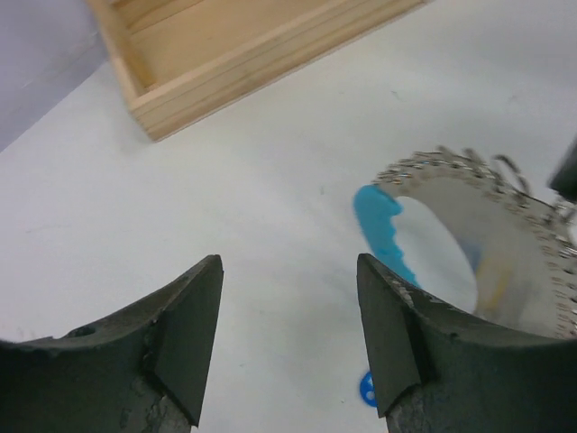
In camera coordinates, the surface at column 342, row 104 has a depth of 38 cm.
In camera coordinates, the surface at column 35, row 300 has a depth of 33 cm.
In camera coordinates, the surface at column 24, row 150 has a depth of 44 cm.
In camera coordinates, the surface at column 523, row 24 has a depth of 38 cm.
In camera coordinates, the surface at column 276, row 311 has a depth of 29 cm.
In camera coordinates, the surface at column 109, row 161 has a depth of 40 cm.
